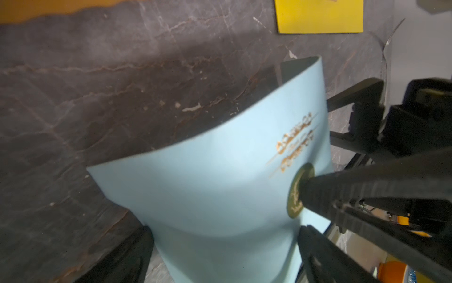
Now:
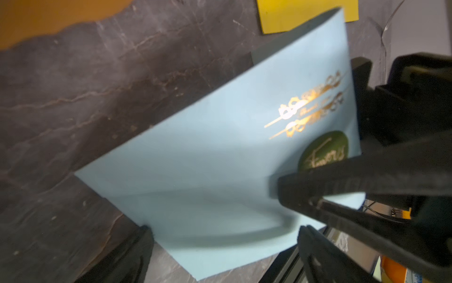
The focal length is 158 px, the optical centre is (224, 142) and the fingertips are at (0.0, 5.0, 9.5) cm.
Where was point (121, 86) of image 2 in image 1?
[154, 63]
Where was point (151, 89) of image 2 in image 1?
[180, 69]
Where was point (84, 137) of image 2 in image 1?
[119, 105]
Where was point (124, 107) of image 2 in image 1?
[156, 82]
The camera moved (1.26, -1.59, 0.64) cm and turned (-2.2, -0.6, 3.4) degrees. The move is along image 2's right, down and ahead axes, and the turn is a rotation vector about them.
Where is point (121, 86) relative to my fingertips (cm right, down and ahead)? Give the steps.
In image 1: (154, 63)
Lens distortion: small
Corrected for the turn = (154, 63) rotated by (2.2, 0.6, -3.4) degrees = (150, 60)
Shift in x = 150 - 121 = 29 px
Pixels from centre = 150 - 224 = -74 px
Depth = (focal length * move right - pixels from centre * move ahead) / shift = (158 * 1.26 - (-74) * 0.64) / 29 = (199.08 - (-47.36)) / 29 = 246.44 / 29 = 8.5 cm
Right of the camera ≈ -5.5 cm
Down from the camera ≈ -2.8 cm
Offset = (right, down, depth) - fingertips = (-5.5, -2.8, 8.5) - (0.0, 5.0, 9.5) = (-5.5, -7.8, -1.0) cm
Would the fingertips close on that exact spot? no
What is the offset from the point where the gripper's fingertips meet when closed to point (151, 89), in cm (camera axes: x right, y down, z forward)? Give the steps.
In image 1: (180, 69)
Lens distortion: small
Corrected for the turn = (180, 69) rotated by (2.2, 0.6, -3.4) degrees = (176, 64)
Shift in x = 176 - 151 = 25 px
Pixels from centre = 176 - 224 = -48 px
Depth = (focal length * move right - pixels from centre * move ahead) / shift = (158 * 1.26 - (-48) * 0.64) / 25 = (199.08 - (-30.72)) / 25 = 229.8 / 25 = 9.2 cm
Right of the camera ≈ -4.2 cm
Down from the camera ≈ -2.9 cm
Offset = (right, down, depth) - fingertips = (-4.2, -2.9, 9.2) - (0.0, 5.0, 9.5) = (-4.2, -7.9, -0.3) cm
Would the fingertips close on that exact spot? no
